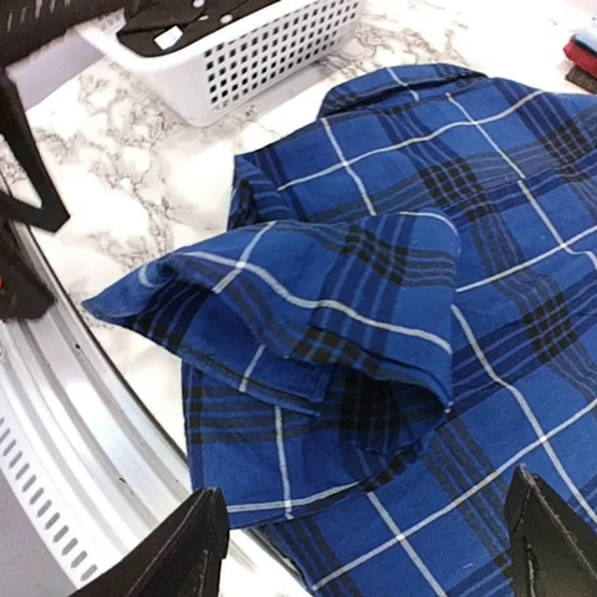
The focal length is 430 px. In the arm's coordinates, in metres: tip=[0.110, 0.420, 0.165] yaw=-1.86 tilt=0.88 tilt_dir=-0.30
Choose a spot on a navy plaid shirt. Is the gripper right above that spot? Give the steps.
Navy plaid shirt: at (476, 276)
Going straight down, the gripper lands at: (353, 493)
Gap right in the image ≈ 0.084 m
Gap up in the image ≈ 0.136 m
Image right, in the arm's axes = (cos(yaw), sin(yaw)) = (cos(-1.86), sin(-1.86)) = (-0.285, -0.958)
Image up, in the arm's axes = (-sin(yaw), cos(yaw)) = (0.958, -0.285)
Move = gap right × image right + gap up × image up = 0.084 × (-0.285, -0.958) + 0.136 × (0.958, -0.285) = (0.106, -0.119) m
Goal = tip + move = (0.110, 0.420) + (0.106, -0.119) = (0.216, 0.301) m
Distance to move = √(0.106² + (-0.119)²) = 0.159 m
Lined up (within 0.02 m)? 0.159 ≥ 0.02, so no
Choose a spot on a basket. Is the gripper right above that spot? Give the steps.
Basket: at (217, 74)
Going straight down, the gripper lands at: (353, 493)
Gap right in the image ≈ -0.103 m
Gap up in the image ≈ 0.281 m
Image right, in the arm's axes = (cos(yaw), sin(yaw)) = (cos(-1.86), sin(-1.86)) = (-0.285, -0.958)
Image up, in the arm's axes = (-sin(yaw), cos(yaw)) = (0.958, -0.285)
Move = gap right × image right + gap up × image up = -0.103 × (-0.285, -0.958) + 0.281 × (0.958, -0.285) = (0.299, 0.019) m
Goal = tip + move = (0.110, 0.420) + (0.299, 0.019) = (0.409, 0.439) m
Distance to move = √(0.299² + 0.019²) = 0.300 m
Lined up (within 0.02 m)? 0.300 ≥ 0.02, so no
